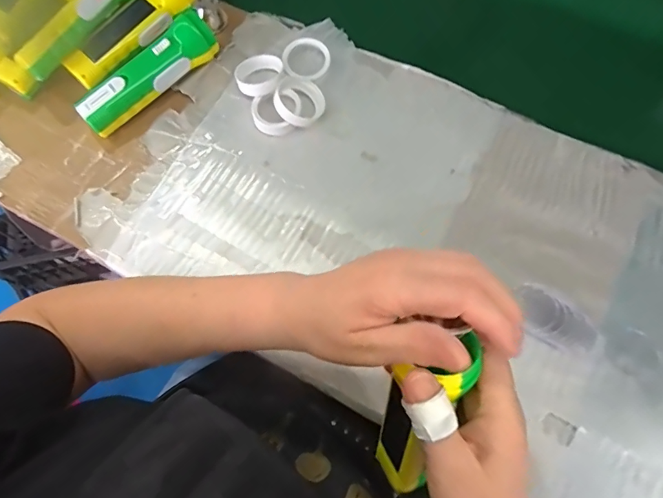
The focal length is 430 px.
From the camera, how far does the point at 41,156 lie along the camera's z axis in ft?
1.509

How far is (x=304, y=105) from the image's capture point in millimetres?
462

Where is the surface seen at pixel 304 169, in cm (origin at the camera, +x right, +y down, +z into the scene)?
(-2.9, -8.3, 45.0)

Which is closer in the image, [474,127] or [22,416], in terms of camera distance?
[22,416]

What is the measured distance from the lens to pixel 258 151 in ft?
1.495

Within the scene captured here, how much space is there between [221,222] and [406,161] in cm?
19.9

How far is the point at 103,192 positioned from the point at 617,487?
52.8cm

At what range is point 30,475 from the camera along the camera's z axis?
0.622ft

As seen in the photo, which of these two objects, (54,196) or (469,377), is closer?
(469,377)

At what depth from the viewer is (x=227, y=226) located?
1.392ft

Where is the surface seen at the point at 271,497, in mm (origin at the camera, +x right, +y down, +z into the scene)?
(-32, 132, 228)

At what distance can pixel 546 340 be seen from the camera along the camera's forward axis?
1.266 feet

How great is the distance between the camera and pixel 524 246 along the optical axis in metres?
0.416

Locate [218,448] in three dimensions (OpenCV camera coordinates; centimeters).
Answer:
(-6.2, 10.9, 23.2)

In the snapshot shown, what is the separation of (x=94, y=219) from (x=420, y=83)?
37.0cm

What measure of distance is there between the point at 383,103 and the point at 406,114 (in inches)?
1.08

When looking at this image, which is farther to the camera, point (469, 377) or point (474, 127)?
point (474, 127)

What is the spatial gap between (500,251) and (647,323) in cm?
13.9

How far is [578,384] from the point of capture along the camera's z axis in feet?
1.247

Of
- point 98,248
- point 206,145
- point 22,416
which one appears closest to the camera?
point 22,416

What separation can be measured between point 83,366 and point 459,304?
257 millimetres

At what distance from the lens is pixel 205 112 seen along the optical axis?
0.470 metres

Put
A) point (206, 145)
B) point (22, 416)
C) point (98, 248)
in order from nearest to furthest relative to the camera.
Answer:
1. point (22, 416)
2. point (98, 248)
3. point (206, 145)
